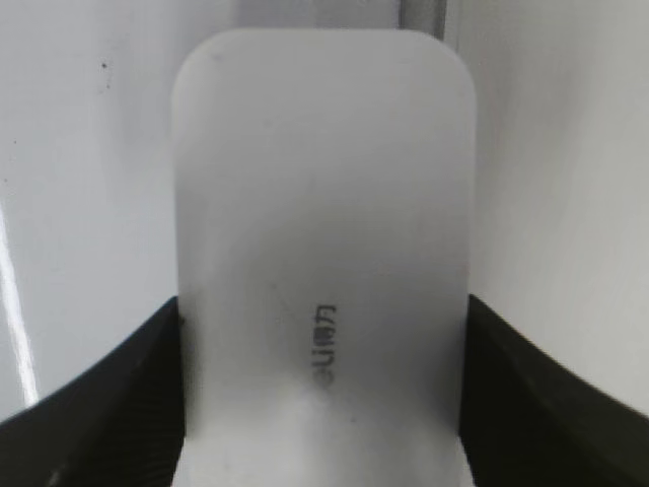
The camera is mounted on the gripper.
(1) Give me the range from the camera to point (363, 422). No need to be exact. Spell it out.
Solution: eleven centimetres
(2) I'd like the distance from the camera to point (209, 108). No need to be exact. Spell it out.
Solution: ten centimetres
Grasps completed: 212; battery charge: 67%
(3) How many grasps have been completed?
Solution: 212 grasps
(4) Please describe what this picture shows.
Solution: A pale object with rounded corners and small printed lettering is positioned between two dark gripper fingers, above a light-coloured surface.
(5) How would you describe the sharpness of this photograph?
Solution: The photograph is somewhat soft and blurry.
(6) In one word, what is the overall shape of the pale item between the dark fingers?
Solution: Rectangular
